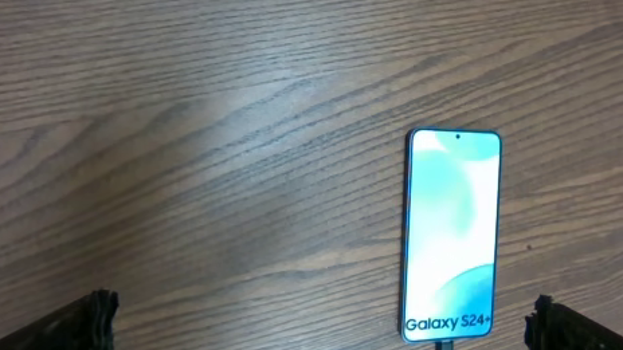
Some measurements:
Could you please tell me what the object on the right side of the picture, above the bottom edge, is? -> A smartphone
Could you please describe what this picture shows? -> A smartphone with a bright blue-green and white screen lies on a brown wood-grain surface, with two dark gripper tips visible at the lower corners.
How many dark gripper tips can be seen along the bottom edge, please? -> Two
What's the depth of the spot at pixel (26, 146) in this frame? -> 0.266 m
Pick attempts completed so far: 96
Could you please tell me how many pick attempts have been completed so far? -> So far, 96 pick attempts have been completed.
